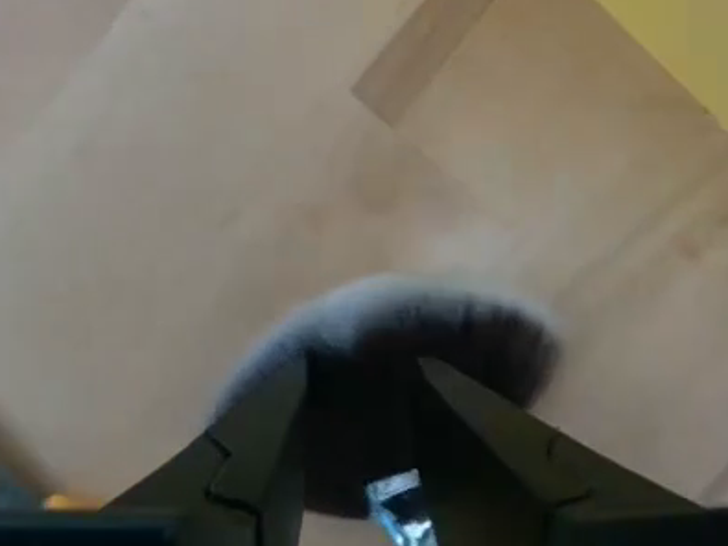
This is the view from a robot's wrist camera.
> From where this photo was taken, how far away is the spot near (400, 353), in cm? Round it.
13
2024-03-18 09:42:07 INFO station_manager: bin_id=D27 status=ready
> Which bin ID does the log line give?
The log line gives the bin ID as D27.
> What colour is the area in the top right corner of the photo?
The area in the top right corner is yellow.
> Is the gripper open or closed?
At least partly open
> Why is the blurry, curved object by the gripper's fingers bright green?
It isn't green; it's mostly black.
